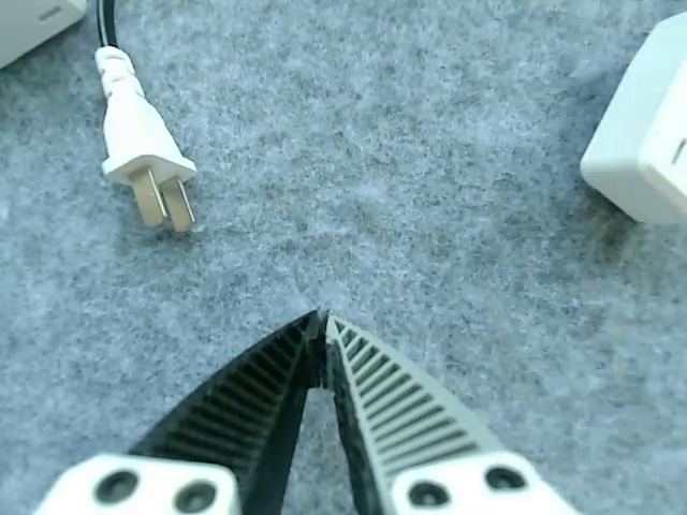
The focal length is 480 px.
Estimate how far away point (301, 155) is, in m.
0.135
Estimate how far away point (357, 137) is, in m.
0.135
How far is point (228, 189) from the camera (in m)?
0.135
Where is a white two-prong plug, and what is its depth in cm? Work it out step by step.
Position in the image: (146, 161)
Edges: (102, 164), (165, 125)
Size in pixels = sqrt((165 - 102)**2 + (164 - 125)**2) = 74 px
Actual size ~ 1.9 cm
Distance = focal length * actual size / size in pixels = 480 * 1.9 / 74 = 12.3 cm
